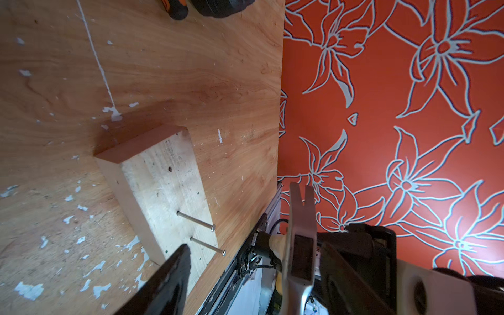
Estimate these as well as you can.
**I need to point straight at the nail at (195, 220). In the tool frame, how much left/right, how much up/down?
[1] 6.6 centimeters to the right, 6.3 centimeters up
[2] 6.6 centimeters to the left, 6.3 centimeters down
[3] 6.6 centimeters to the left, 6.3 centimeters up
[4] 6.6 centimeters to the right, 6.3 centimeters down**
2

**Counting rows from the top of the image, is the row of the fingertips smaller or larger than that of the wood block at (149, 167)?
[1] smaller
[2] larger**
2

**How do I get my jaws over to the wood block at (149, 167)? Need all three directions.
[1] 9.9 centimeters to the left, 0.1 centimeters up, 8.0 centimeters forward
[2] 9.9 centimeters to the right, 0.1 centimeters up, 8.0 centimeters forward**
1

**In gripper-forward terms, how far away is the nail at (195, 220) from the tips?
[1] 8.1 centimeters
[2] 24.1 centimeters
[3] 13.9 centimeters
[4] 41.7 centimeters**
1

